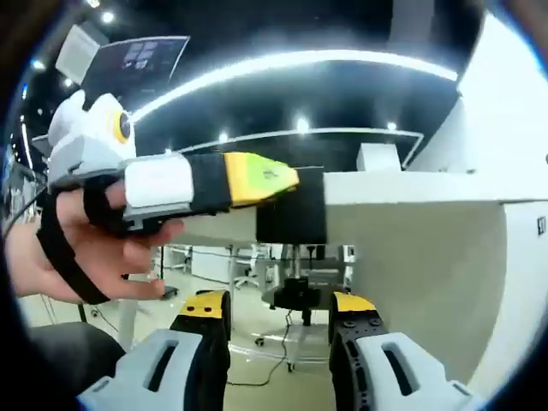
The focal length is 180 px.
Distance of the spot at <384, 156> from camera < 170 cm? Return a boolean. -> false
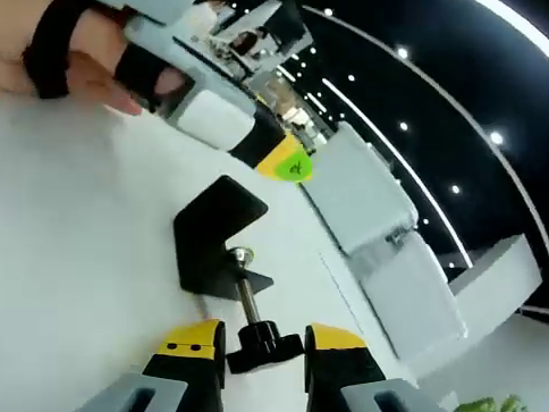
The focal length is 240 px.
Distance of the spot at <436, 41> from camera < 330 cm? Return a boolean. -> true
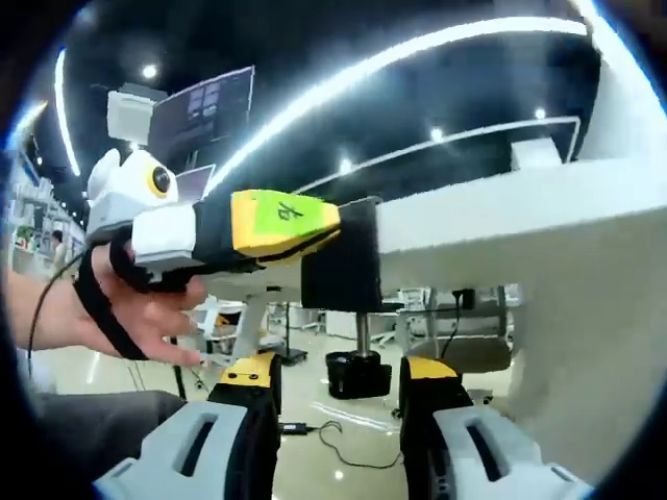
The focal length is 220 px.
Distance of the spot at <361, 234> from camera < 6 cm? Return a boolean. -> false
